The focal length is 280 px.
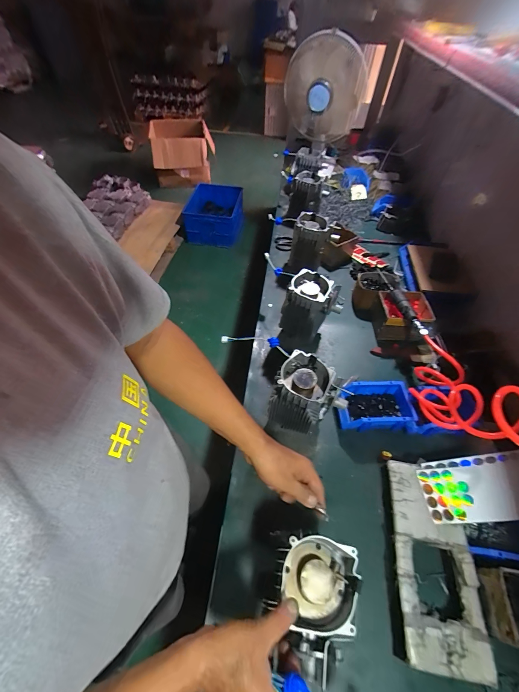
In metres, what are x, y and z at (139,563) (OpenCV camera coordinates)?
(-0.115, 0.208, 0.272)

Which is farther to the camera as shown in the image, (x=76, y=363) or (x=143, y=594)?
(x=143, y=594)

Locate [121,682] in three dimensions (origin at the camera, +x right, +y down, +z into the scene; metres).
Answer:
(-0.138, 0.337, 0.285)

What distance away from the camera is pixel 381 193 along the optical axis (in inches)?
58.70

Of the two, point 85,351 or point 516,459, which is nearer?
point 85,351

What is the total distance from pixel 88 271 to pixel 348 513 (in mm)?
697

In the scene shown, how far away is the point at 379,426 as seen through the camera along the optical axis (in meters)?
0.736

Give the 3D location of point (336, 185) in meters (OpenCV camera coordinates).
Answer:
(0.417, -0.875, 1.546)

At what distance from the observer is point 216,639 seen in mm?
325

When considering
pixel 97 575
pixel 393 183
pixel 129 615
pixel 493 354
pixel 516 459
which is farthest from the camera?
pixel 393 183

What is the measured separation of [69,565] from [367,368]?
34.24 inches

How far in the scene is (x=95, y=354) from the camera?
21.9 cm

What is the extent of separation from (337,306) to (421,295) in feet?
1.120

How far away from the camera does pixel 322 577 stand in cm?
42.0

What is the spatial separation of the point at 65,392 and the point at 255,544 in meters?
0.574

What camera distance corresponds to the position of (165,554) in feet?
1.055

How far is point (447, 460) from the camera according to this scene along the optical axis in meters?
0.649

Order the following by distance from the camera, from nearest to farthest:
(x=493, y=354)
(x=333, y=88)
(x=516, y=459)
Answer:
(x=516, y=459) → (x=493, y=354) → (x=333, y=88)

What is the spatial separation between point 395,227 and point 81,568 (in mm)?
1558

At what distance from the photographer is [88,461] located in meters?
0.199

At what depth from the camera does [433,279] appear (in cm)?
107.0

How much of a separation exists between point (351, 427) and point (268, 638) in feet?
1.551
